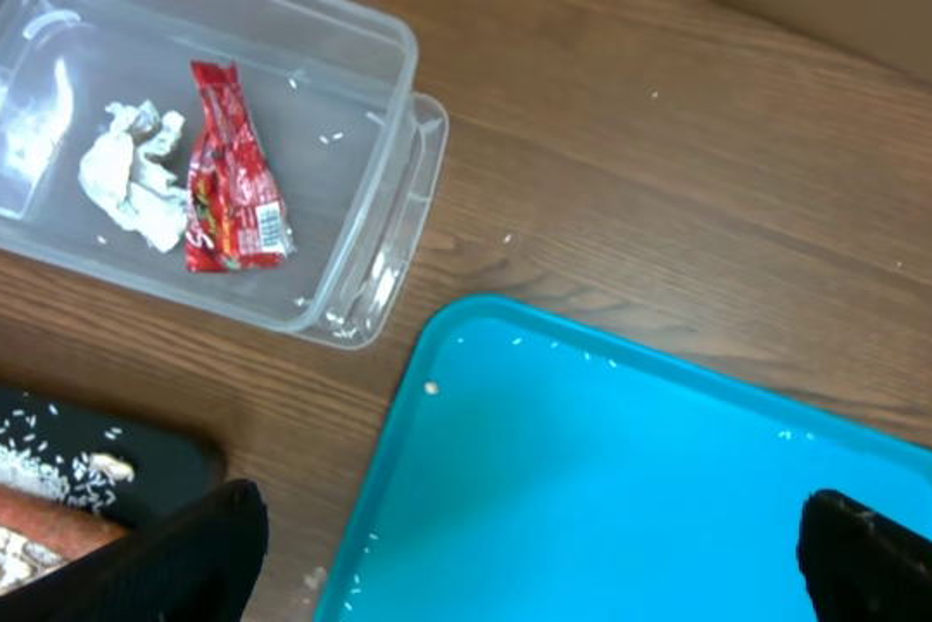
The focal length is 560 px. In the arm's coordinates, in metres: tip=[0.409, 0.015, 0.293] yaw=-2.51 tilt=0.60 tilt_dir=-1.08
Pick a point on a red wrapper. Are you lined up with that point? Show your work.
Red wrapper: at (235, 235)
Going straight down, the gripper lands at: (493, 422)
Gap right in the image ≈ -0.175 m
Gap up in the image ≈ 0.122 m
Image right, in the arm's axes = (cos(yaw), sin(yaw)) = (cos(-2.51), sin(-2.51)) = (-0.807, -0.590)
Image up, in the arm's axes = (-sin(yaw), cos(yaw)) = (0.590, -0.807)
Move = gap right · image right + gap up · image up = -0.175 · (-0.807, -0.590) + 0.122 · (0.590, -0.807) = (0.213, 0.005) m
Goal = tip + move = (0.409, 0.015) + (0.213, 0.005) = (0.622, 0.020) m
Length of the move = √(0.213² + 0.005²) = 0.213 m
Lined up (within 0.02 m)? 0.213 ≥ 0.02, so no
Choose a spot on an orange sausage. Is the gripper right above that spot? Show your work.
Orange sausage: at (62, 527)
Going straight down, the gripper lands at: (493, 422)
Gap right in the image ≈ -0.258 m
Gap up in the image ≈ -0.064 m
Image right, in the arm's axes = (cos(yaw), sin(yaw)) = (cos(-2.51), sin(-2.51)) = (-0.807, -0.590)
Image up, in the arm's axes = (-sin(yaw), cos(yaw)) = (0.590, -0.807)
Move = gap right · image right + gap up · image up = -0.258 · (-0.807, -0.590) + (-0.064) · (0.590, -0.807) = (0.170, 0.204) m
Goal = tip + move = (0.409, 0.015) + (0.170, 0.204) = (0.579, 0.219) m
Length of the move = √(0.170² + 0.204²) = 0.266 m
Lined up (within 0.02 m)? 0.266 ≥ 0.02, so no
